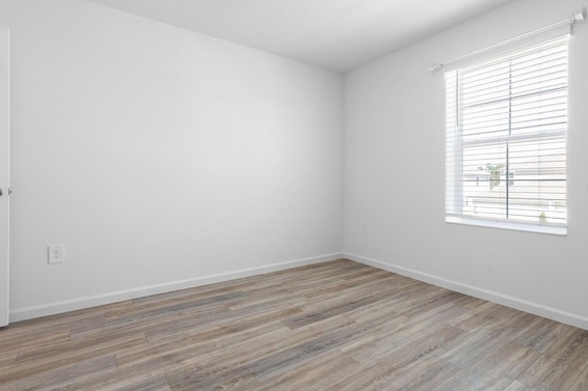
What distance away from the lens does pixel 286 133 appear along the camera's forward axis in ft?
11.9

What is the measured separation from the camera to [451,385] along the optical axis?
1.59m

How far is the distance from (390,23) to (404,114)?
930 millimetres

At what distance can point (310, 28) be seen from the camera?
2914 millimetres

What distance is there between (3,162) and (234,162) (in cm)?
177

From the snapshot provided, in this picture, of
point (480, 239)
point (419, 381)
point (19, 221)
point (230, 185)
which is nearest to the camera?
point (419, 381)

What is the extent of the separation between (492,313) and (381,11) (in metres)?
2.57

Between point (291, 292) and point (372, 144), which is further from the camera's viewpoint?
point (372, 144)

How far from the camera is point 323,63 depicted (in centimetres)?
378

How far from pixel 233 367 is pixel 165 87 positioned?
235cm

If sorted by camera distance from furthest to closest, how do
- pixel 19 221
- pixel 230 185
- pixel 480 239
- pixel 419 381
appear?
pixel 230 185
pixel 480 239
pixel 19 221
pixel 419 381

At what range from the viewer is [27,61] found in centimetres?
226

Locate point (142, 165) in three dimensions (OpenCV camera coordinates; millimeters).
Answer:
(-1321, -266, 2738)

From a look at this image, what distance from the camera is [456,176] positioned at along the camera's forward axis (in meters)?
2.99

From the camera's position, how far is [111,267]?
8.62 ft

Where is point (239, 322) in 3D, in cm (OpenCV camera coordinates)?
(-39, 91, 228)

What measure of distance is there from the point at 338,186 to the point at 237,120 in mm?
1601

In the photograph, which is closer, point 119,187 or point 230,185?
point 119,187

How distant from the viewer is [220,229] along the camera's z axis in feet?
10.5

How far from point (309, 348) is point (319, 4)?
2536 millimetres

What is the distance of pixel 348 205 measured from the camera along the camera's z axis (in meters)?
4.12

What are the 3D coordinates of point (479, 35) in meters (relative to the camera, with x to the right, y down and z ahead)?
(1.60, -1.38, 2.69)

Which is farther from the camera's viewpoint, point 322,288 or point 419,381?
point 322,288
